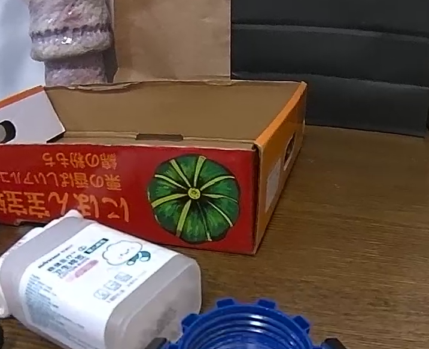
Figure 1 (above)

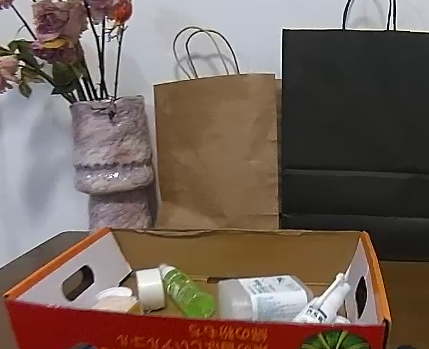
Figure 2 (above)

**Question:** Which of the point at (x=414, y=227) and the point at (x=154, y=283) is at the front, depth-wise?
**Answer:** point at (x=154, y=283)

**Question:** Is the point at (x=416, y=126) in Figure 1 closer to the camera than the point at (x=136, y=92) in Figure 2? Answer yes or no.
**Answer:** yes

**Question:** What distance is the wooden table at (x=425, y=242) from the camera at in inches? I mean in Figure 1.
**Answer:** 11.1

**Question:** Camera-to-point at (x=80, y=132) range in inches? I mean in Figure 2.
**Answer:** 26.8

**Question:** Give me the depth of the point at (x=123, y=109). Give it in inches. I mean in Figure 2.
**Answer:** 26.5

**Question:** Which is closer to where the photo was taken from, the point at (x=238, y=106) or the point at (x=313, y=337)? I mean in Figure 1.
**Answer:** point at (x=313, y=337)

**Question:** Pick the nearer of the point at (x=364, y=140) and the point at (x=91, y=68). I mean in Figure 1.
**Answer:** point at (x=364, y=140)

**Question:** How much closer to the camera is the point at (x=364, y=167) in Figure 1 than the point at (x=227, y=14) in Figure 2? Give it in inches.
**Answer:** 11.7

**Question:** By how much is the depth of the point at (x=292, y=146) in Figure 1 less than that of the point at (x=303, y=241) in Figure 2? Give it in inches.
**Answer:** 5.3

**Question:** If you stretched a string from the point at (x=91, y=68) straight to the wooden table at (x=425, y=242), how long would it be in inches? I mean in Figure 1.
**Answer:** 22.2

